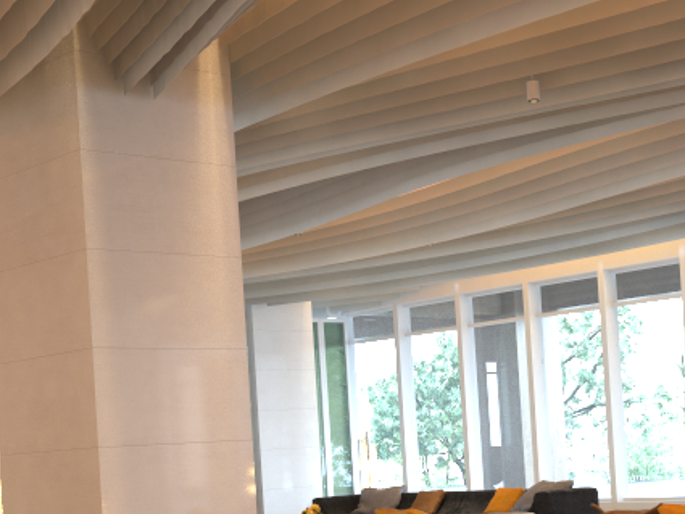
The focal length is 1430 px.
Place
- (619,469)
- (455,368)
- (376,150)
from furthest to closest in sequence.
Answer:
(455,368) → (619,469) → (376,150)

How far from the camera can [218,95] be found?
9.94 metres

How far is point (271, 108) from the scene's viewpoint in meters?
10.2

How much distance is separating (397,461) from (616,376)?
4687mm

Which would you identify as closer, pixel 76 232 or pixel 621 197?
pixel 76 232

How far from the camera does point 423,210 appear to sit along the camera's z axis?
16.2 meters

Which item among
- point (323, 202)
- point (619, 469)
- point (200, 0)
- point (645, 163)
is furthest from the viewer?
point (619, 469)

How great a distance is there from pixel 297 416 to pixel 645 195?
28.3ft

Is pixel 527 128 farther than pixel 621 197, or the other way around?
pixel 621 197

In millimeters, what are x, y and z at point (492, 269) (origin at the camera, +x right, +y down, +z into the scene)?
(2075, 191, 20001)

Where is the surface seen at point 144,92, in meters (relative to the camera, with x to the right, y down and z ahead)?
(-1.29, -1.06, 9.51)

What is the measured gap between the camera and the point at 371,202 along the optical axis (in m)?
14.1

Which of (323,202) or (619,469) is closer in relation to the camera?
(323,202)

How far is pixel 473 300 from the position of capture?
73.9ft

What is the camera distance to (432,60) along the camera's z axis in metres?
10.4

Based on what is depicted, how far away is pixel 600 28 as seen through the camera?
9.76 metres

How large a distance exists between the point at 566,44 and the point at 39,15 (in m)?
3.69

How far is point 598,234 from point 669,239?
39.6 inches

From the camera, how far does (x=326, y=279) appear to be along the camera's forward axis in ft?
67.3

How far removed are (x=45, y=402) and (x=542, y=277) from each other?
12912 millimetres

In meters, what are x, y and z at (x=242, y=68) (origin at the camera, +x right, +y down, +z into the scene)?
(-0.69, -1.28, 10.04)

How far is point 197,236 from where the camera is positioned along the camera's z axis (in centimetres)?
964

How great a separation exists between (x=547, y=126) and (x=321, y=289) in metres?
9.80
